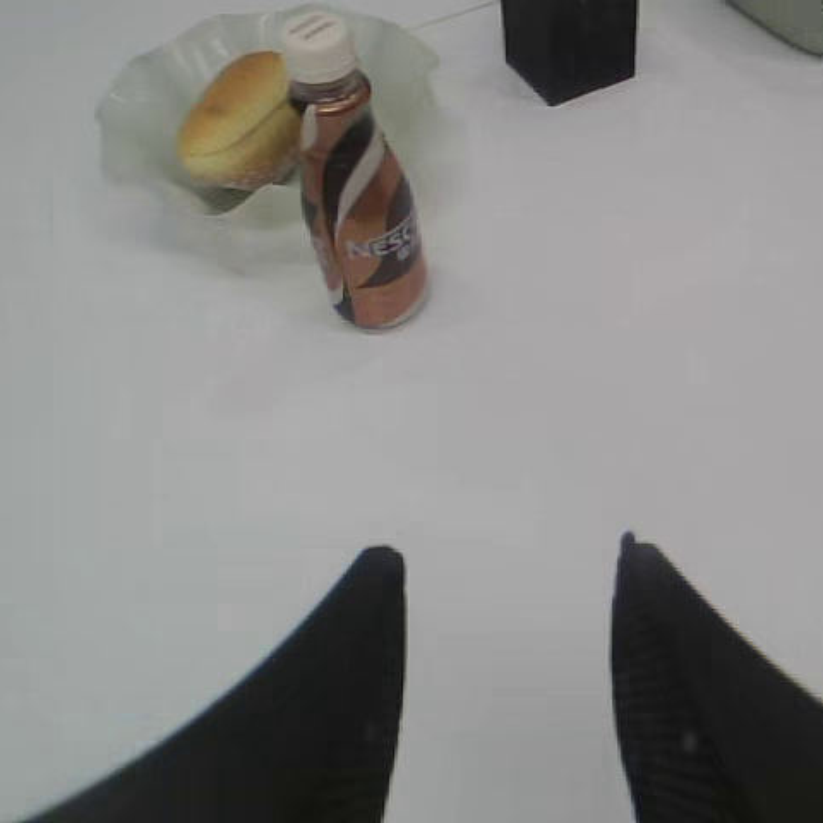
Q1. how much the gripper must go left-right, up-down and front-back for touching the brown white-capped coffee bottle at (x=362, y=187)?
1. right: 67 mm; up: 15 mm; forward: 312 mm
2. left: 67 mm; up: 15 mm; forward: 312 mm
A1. 2

